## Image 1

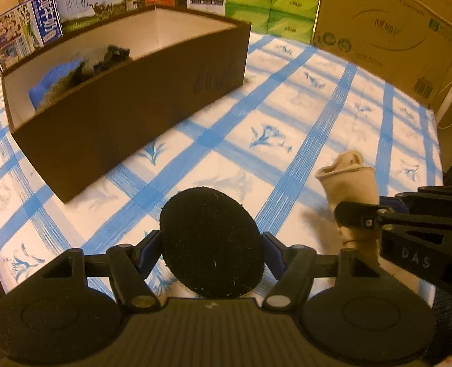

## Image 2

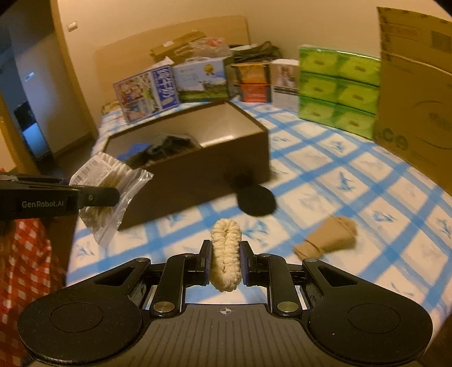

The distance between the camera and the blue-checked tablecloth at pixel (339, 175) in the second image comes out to 41.1 cm.
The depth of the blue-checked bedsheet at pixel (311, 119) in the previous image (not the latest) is 33.8 cm.
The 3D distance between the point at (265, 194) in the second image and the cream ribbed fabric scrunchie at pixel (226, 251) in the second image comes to 28.0 cm.
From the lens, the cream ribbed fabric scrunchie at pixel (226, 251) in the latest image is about 13.0 cm away.
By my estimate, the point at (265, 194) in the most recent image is 39.7 cm from the camera.
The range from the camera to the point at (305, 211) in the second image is 35.7 cm.
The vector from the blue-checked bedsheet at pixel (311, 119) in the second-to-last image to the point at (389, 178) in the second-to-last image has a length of 15.5 cm.
